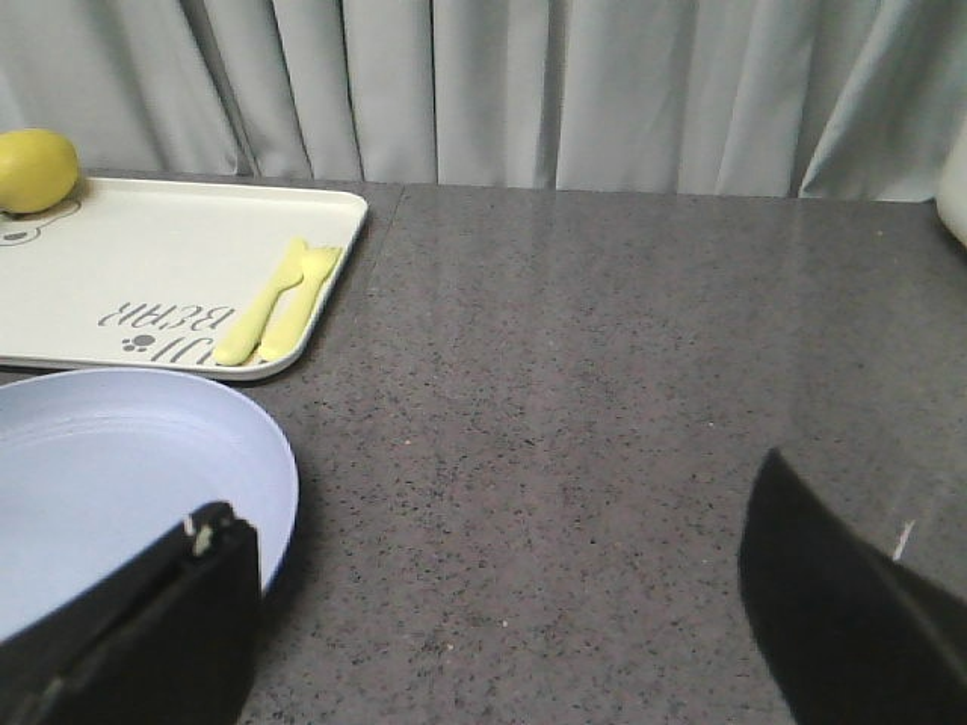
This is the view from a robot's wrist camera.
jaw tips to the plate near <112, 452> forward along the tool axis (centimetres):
25
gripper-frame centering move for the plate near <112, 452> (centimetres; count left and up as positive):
[20, -12]
